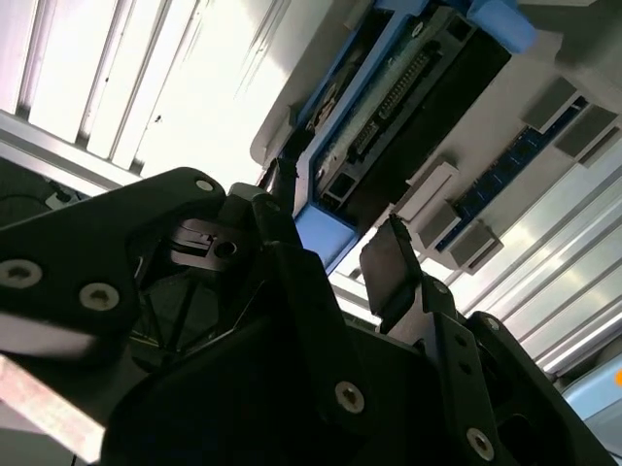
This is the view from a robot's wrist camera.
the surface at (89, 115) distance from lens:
264 mm
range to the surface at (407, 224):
299 mm
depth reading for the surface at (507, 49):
99 mm
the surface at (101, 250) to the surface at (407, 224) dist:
256 mm
